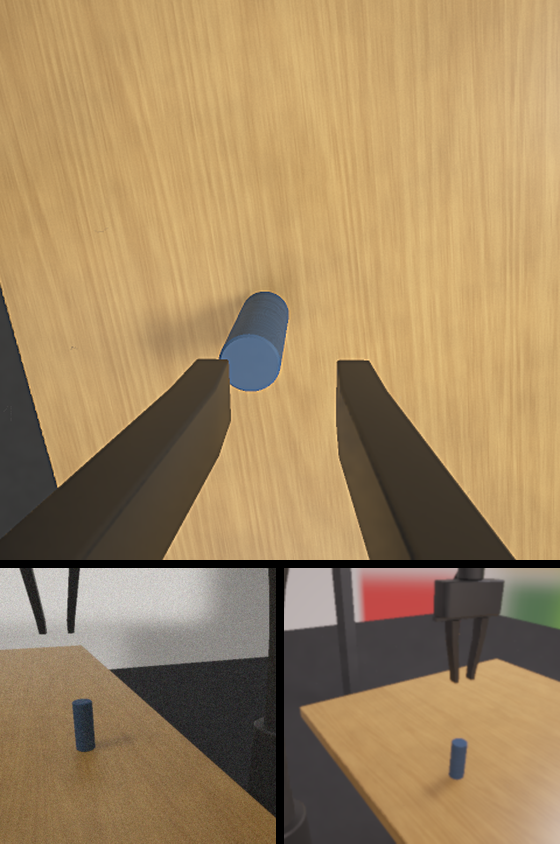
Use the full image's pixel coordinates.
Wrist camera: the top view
measured depth of the spot at pixel (514, 408): 12.0 inches
closer to viewer the cylinder at pixel (256, 342) vs the spot at pixel (28, 474): the cylinder at pixel (256, 342)
lens-to-spot at pixel (272, 379) distance: 9.0 inches
the spot at pixel (210, 94) observed depth: 10.7 inches
the spot at pixel (55, 5) depth: 10.5 inches
camera range to the spot at pixel (56, 340): 12.4 inches
viewer distance to the spot at pixel (404, 45): 10.2 inches
